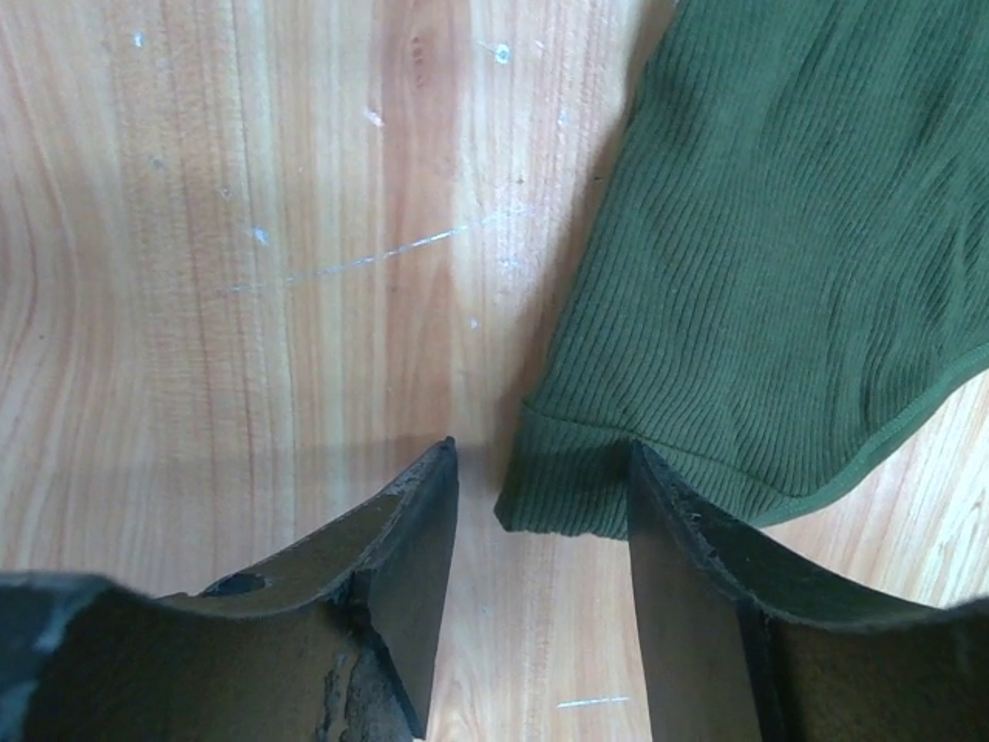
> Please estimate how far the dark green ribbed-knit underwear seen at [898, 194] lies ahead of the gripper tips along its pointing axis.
48 millimeters
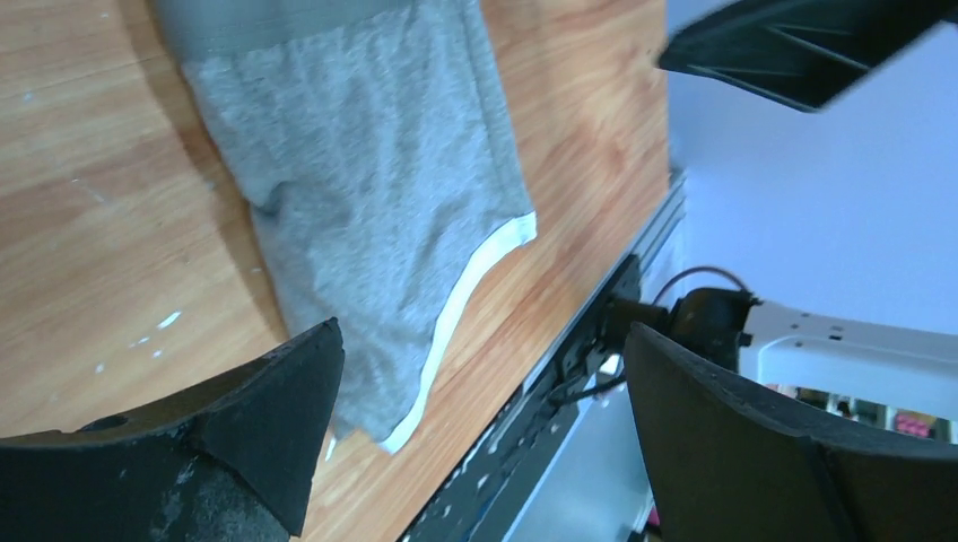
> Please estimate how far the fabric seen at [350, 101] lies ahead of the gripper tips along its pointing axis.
119 millimeters
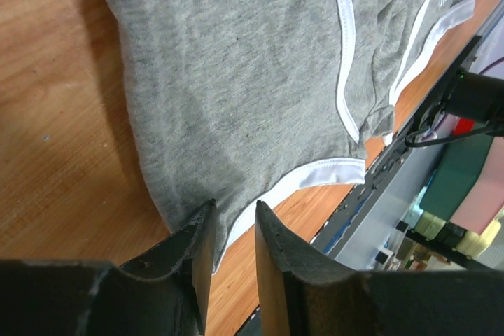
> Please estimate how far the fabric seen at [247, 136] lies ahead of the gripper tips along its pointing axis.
22 millimeters
